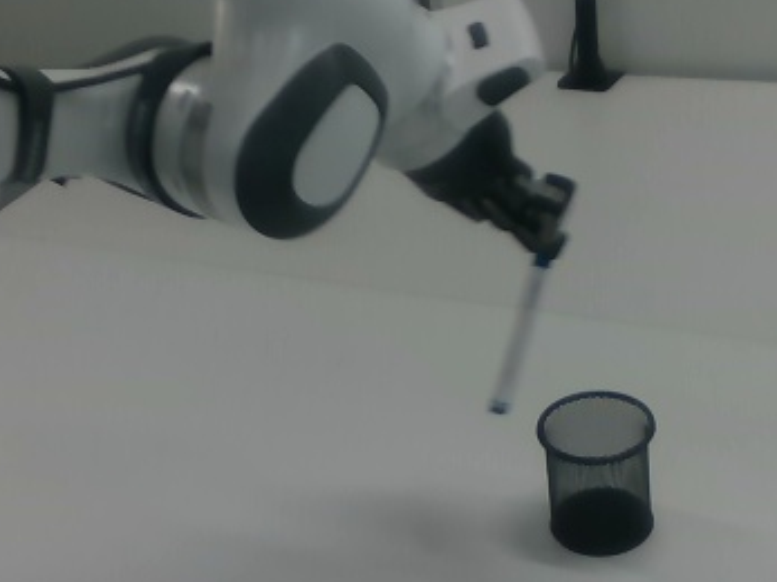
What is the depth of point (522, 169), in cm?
89.6
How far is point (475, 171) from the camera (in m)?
0.868
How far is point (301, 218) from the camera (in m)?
0.753
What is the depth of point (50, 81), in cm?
75.2
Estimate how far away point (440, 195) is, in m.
0.888
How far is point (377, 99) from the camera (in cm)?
76.0
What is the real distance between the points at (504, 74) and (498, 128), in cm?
6.6
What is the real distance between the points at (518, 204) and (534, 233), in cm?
4.3
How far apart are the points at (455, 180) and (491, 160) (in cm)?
2.7
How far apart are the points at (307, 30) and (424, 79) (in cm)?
9.4
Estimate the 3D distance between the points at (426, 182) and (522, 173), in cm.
6.9
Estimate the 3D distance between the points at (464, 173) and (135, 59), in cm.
21.6
